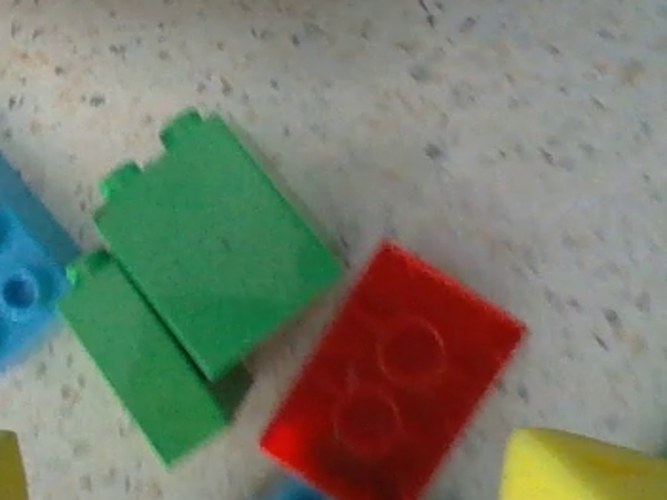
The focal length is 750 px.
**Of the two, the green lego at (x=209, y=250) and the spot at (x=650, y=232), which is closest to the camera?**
green lego at (x=209, y=250)

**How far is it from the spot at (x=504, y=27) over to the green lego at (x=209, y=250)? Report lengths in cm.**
8.1

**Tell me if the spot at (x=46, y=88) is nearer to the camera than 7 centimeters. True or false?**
false

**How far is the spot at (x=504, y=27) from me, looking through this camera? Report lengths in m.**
0.162

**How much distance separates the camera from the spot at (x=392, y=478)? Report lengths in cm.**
14.7

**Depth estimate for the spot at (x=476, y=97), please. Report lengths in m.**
0.163

